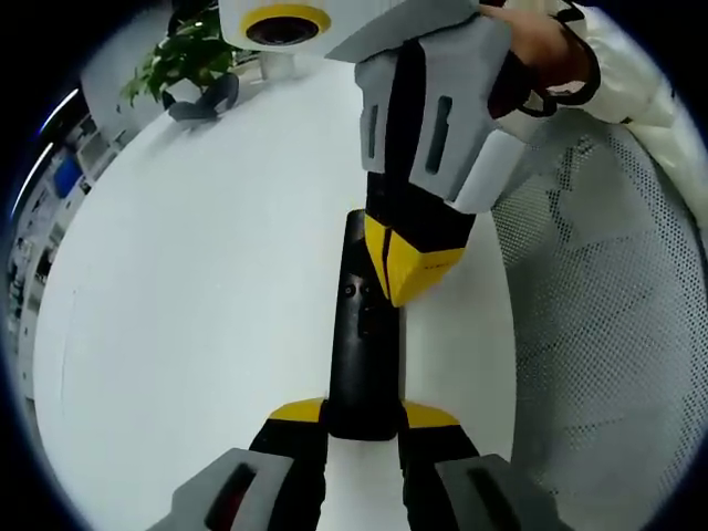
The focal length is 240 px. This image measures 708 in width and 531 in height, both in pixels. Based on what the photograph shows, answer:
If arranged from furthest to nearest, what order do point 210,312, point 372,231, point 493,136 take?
point 210,312, point 372,231, point 493,136

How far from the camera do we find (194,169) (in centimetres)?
22.6

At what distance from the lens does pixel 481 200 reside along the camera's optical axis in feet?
0.223

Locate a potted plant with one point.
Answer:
[183, 61]

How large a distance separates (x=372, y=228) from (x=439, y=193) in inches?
2.09

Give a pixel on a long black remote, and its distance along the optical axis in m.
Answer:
(356, 354), 0.129 m

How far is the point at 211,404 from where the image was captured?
0.385 feet

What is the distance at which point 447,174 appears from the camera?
6.6 centimetres

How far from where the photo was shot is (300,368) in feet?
0.434

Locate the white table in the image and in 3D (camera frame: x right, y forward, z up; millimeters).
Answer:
(199, 288), at (-133, 153, -4)

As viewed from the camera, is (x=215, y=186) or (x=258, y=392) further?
(x=215, y=186)

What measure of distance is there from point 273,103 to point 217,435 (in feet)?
1.584

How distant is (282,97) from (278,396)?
0.481m

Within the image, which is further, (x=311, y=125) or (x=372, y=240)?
(x=311, y=125)

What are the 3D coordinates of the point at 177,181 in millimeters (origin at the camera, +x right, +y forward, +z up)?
(-256, 218, 138)

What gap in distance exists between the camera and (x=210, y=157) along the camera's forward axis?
23.6cm

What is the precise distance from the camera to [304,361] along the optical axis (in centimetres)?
13.4

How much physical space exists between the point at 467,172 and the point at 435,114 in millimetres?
23

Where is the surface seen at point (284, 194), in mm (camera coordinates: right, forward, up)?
(-74, 195, 82)

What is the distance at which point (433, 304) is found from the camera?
0.490 feet
